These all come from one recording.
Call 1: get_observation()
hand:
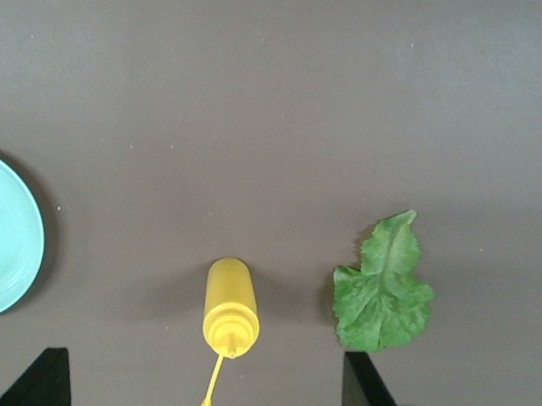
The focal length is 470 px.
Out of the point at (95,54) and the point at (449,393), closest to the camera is the point at (95,54).
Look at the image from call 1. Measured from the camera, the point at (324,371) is 56.6cm away.
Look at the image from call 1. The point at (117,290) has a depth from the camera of 52.1cm.
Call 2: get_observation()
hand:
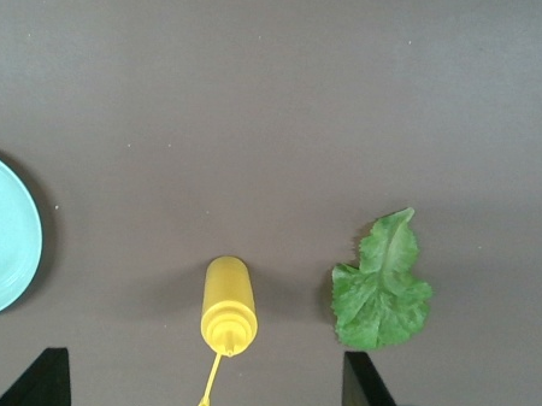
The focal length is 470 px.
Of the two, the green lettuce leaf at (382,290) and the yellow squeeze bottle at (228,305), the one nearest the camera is the yellow squeeze bottle.
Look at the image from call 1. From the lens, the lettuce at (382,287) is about 53.8cm away.
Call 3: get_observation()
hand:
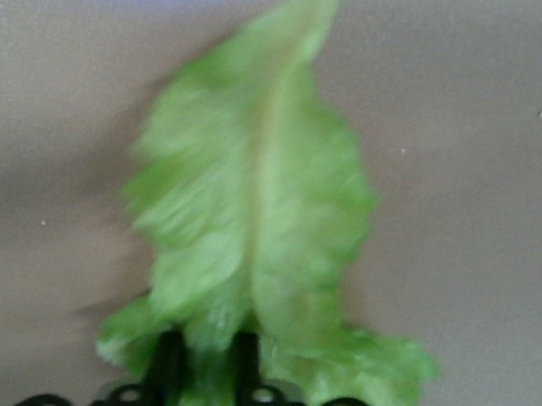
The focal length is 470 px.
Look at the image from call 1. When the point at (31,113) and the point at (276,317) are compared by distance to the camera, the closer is the point at (31,113).
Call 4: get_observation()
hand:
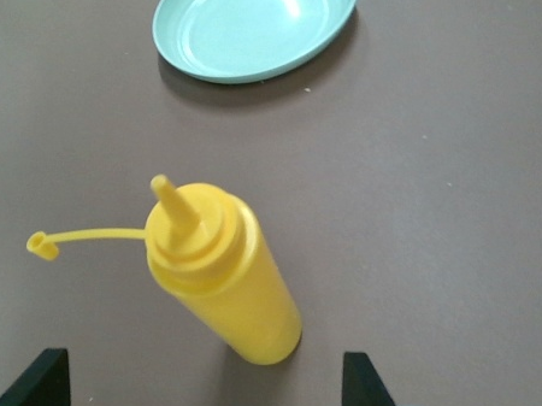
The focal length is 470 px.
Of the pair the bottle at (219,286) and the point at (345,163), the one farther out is the point at (345,163).
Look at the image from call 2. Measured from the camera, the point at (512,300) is 57.1cm away.
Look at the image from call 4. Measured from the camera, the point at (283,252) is 32.9cm away.
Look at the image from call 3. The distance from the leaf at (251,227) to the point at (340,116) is 4.2cm.
